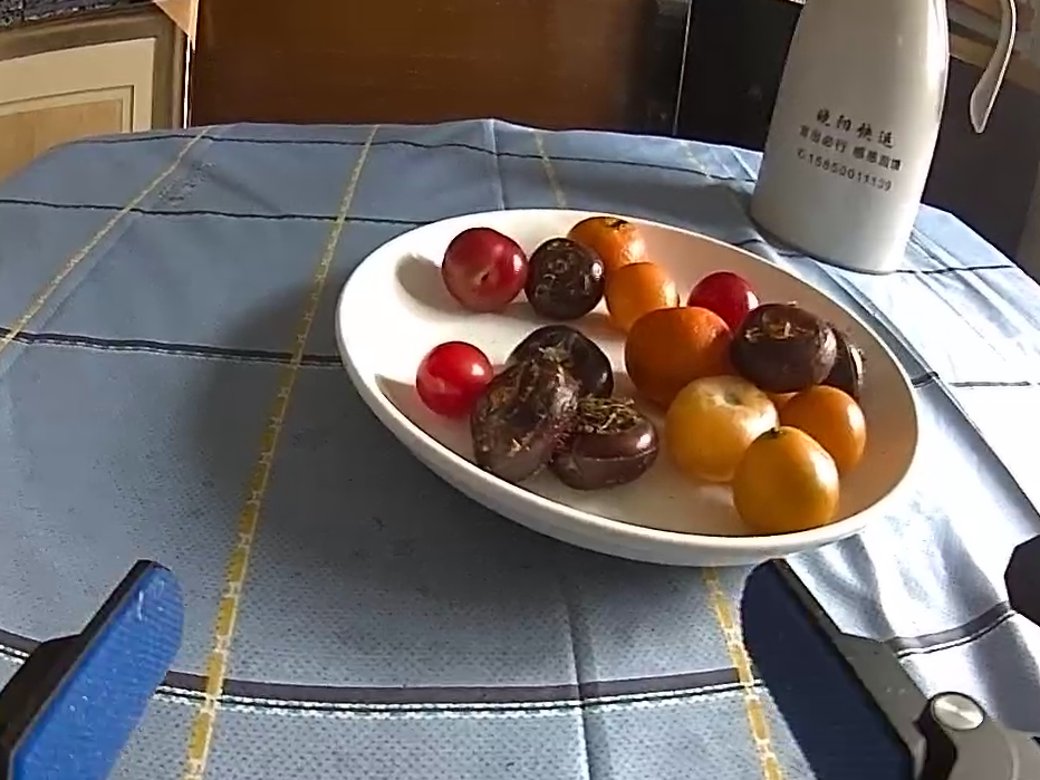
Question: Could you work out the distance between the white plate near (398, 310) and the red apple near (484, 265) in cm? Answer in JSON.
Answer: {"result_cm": 4.6}

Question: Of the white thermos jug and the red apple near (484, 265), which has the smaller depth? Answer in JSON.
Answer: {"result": "red apple"}

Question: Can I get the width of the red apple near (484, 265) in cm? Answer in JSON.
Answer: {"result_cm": 4.0}

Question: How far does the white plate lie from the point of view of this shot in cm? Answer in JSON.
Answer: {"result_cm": 30.9}

